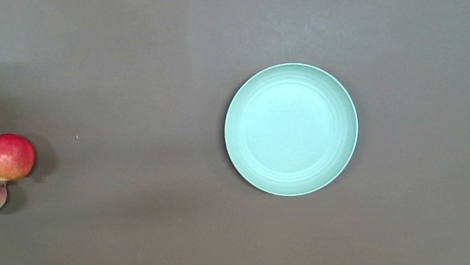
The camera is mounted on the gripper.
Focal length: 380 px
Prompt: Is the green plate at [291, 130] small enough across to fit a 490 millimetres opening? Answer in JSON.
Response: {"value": true}

